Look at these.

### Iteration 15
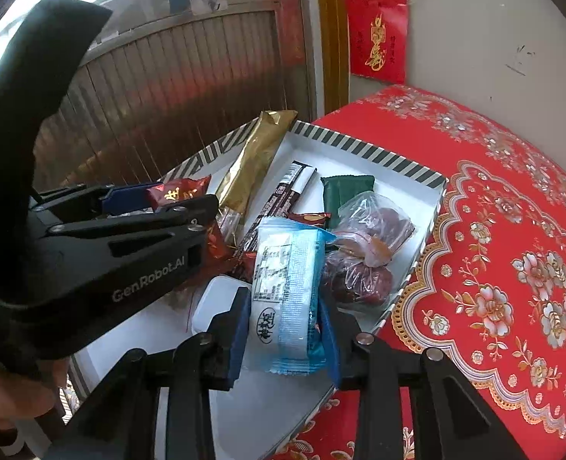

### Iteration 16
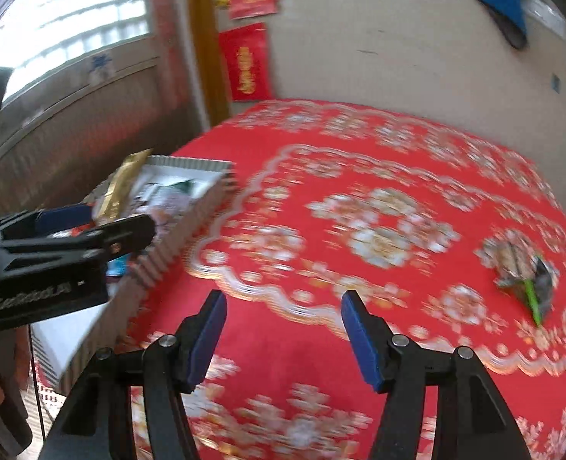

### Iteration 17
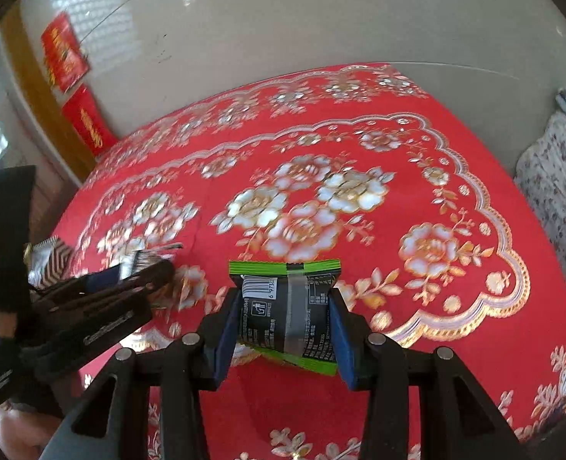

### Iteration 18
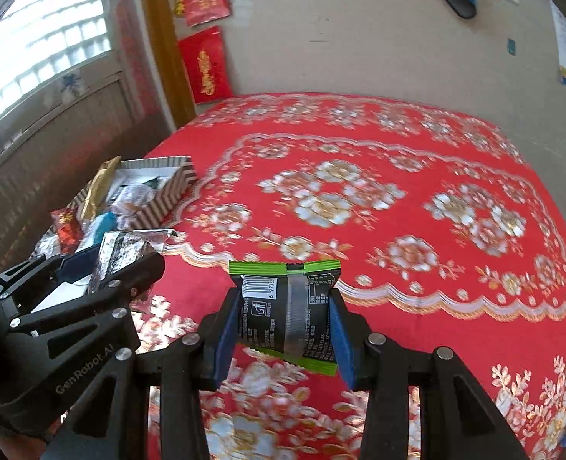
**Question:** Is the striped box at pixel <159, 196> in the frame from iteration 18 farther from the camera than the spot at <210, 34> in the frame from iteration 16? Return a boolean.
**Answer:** False

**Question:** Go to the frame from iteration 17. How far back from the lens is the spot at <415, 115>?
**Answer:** 10.1 inches.

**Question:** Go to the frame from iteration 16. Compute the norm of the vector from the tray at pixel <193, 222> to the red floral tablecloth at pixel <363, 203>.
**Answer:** 7.6 inches.

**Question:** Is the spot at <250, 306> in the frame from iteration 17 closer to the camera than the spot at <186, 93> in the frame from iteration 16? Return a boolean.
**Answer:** True

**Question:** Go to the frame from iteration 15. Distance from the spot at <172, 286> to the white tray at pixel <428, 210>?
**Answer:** 8.3 inches.

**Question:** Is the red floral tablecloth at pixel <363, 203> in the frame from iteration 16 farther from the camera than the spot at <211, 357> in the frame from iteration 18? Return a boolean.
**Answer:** True

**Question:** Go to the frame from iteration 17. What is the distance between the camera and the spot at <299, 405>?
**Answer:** 4.4 inches.

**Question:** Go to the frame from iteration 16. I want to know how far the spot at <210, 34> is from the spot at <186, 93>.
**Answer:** 8.5 inches.

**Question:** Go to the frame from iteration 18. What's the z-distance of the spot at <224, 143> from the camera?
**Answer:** 15.8 inches.

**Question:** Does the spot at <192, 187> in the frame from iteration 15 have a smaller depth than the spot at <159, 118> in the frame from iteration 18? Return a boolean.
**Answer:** True

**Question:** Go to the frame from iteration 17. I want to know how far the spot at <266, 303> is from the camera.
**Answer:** 4.1 inches.

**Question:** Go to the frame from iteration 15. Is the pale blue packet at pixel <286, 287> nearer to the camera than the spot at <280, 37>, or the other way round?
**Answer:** The pale blue packet at pixel <286, 287>.

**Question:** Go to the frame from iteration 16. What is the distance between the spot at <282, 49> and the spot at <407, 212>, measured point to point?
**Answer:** 22.9 inches.

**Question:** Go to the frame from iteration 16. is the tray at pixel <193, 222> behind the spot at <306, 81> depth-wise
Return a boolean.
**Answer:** False

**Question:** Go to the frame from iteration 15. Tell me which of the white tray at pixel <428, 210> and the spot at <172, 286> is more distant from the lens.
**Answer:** The white tray at pixel <428, 210>.

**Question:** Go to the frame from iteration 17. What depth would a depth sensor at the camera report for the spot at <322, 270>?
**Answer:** 5.0 inches.

